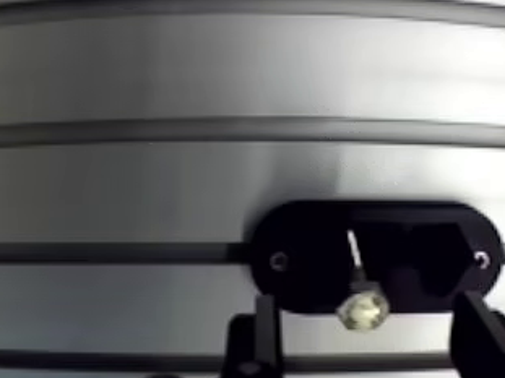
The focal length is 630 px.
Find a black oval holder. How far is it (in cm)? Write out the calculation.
Position in the image: (432, 250)
Endpoints: (247, 257), (504, 257)
Span in pixels = 504 − 247 = 257 px
Actual span ≈ 10.5 cm
Distance = focal length × actual span / span in pixels = 630 × 10.5 / 257 = 25.7 cm
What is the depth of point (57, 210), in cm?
24.4
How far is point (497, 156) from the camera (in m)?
0.242
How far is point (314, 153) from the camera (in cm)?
24.0
